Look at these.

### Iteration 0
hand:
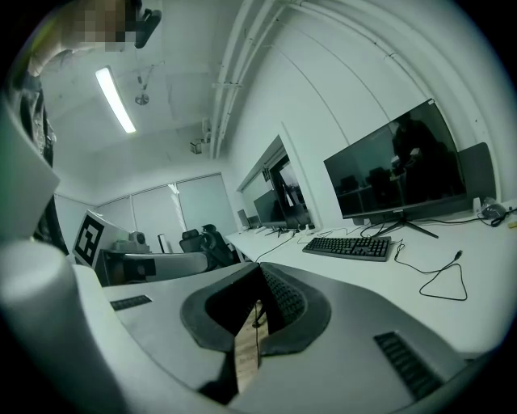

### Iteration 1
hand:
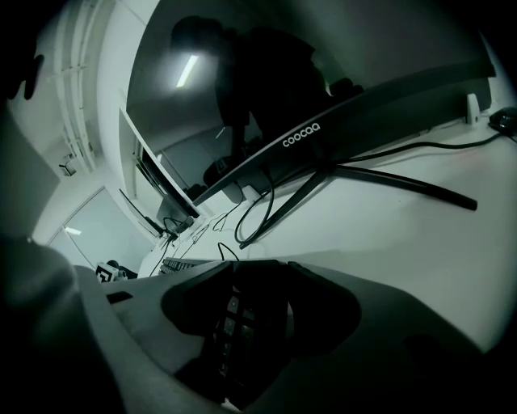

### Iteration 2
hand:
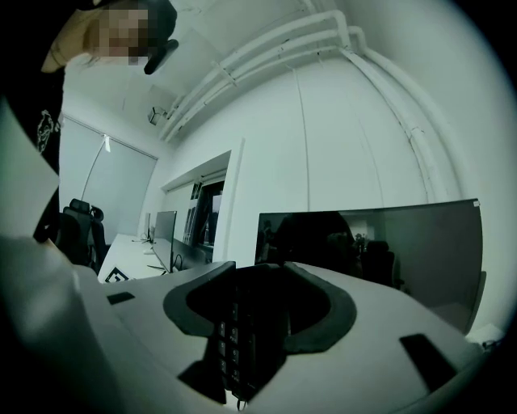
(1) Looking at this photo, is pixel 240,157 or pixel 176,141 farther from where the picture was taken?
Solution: Pixel 176,141.
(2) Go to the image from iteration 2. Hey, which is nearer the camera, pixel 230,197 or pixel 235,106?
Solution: Pixel 230,197.
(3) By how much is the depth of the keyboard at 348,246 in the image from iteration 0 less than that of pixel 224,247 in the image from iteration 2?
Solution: 245 mm.
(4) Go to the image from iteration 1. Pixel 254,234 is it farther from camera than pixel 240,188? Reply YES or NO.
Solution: NO.
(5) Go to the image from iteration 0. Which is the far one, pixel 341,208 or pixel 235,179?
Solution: Pixel 235,179.
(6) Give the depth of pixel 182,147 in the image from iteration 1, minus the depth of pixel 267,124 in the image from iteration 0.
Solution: -1147 mm.
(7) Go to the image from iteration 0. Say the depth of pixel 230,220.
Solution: Roughly 3059 mm.
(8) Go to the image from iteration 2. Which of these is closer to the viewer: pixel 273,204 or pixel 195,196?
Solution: Pixel 273,204.
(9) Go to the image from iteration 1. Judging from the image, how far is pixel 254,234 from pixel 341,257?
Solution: Roughly 139 mm.
